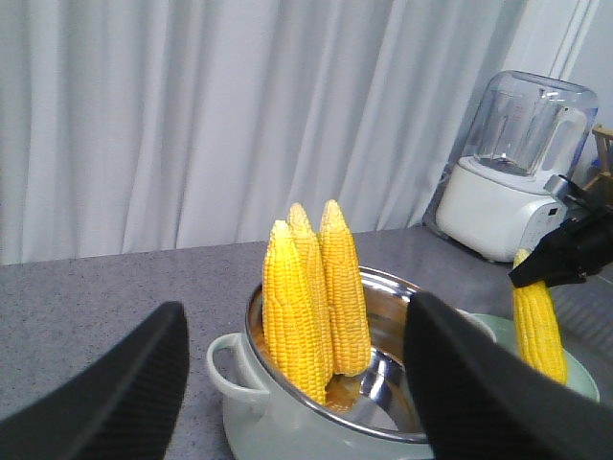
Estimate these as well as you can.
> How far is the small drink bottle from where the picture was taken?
small drink bottle not found
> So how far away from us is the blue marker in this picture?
can't see any blue marker
